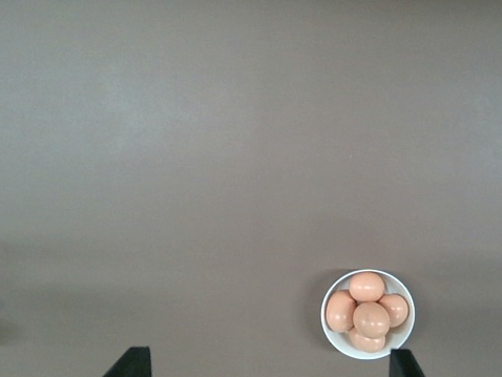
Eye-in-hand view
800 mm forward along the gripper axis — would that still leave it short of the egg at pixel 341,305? no
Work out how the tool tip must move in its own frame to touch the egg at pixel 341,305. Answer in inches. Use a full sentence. The hand-frame displacement from the fingertips to the egg at pixel 341,305 is 2.6 in right, 4.0 in down and 13.5 in forward.
